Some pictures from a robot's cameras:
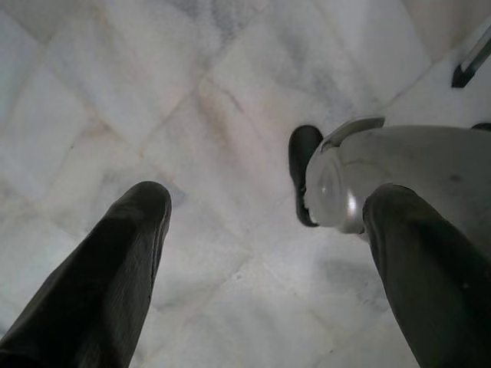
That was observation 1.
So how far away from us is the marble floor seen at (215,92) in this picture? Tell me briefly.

553 mm from the camera.

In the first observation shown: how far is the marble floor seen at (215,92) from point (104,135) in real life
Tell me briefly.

It comes to 226 mm.

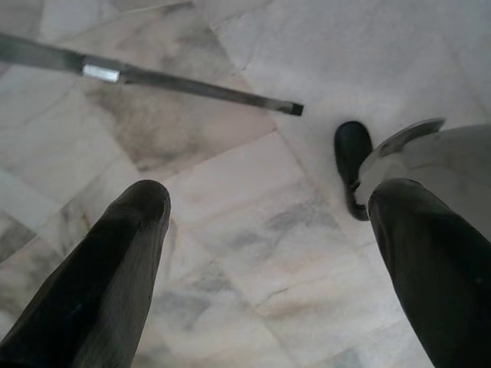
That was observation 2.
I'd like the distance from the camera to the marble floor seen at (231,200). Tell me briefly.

621 mm.

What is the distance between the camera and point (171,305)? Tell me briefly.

The camera is 703 mm from point (171,305).

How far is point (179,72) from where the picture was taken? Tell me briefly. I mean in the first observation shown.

549 mm.

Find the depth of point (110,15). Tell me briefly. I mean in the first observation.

I'd say 535 mm.

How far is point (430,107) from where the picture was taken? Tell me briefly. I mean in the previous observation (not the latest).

535 mm from the camera.

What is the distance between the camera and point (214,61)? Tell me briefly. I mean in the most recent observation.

The camera is 562 mm from point (214,61).

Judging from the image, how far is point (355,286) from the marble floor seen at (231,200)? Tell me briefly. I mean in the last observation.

It's about 305 mm.

